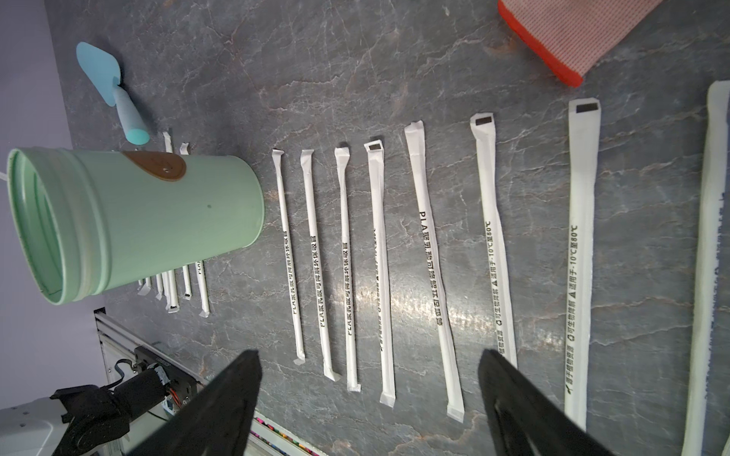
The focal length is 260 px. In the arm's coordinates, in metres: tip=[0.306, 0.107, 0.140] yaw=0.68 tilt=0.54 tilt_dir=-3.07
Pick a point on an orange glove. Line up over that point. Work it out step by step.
Orange glove: pixel (573, 36)
Spot straight below the gripper: (436, 265)
Gap right in the picture ≈ 0.071 m
Gap up in the picture ≈ 0.140 m
Picture right, in the arm's axes = (cos(yaw), sin(yaw)) = (cos(0.68), sin(0.68)) = (0.778, 0.629)
Picture up, in the arm's axes = (-sin(yaw), cos(yaw)) = (-0.629, 0.778)
Move = gap right * picture right + gap up * picture up = 0.071 * (0.778, 0.629) + 0.140 * (-0.629, 0.778) = (-0.033, 0.154) m
New position = tip + move = (0.306, 0.107) + (-0.033, 0.154) = (0.273, 0.261) m
Length of the move = sqrt((-0.033)^2 + 0.154^2) = 0.157 m
Lined up already (within 0.02 m)? 0.157 >= 0.02, so no
